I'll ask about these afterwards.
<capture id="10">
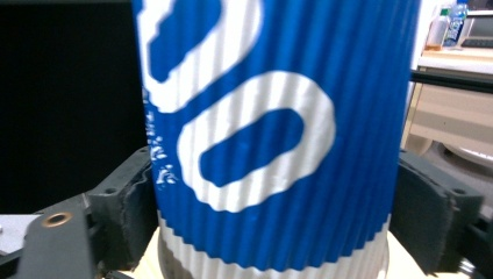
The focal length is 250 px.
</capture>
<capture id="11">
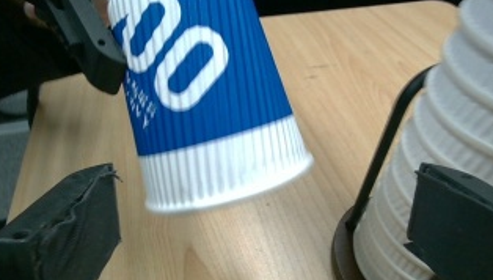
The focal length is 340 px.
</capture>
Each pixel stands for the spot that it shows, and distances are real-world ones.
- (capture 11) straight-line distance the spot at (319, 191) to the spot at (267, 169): 15.9 cm
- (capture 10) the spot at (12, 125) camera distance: 80.9 cm
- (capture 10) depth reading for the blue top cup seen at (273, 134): 4.9 cm
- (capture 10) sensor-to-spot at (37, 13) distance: 77.4 cm
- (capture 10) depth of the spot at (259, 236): 5.7 cm
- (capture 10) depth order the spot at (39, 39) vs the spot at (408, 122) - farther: the spot at (408, 122)
